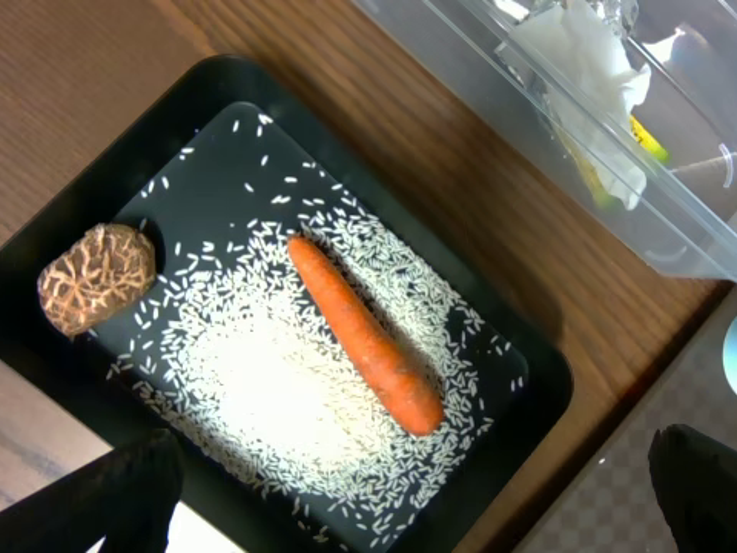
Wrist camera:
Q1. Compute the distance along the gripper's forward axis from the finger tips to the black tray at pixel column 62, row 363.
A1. Roughly 14.7 centimeters ahead of the tips.

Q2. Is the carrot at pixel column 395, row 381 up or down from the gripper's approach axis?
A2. To aim directly at the carrot at pixel column 395, row 381, the end effector must shift, in its own frame, down.

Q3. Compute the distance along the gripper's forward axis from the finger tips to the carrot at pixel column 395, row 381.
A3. Roughly 15.3 centimeters ahead of the tips.

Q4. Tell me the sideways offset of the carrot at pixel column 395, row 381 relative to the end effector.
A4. Looks like 1.1 centimeters to the left.

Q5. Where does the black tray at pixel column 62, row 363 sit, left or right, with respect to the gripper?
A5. Left, that's it.

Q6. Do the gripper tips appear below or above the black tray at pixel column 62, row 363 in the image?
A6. In the image, the gripper tips are below the black tray at pixel column 62, row 363.

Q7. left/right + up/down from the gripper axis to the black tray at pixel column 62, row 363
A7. Go 19.1 centimeters to the left and 8.6 centimeters down.

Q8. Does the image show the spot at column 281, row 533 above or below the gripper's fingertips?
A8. In the image, the spot at column 281, row 533 is below the gripper's fingertips.

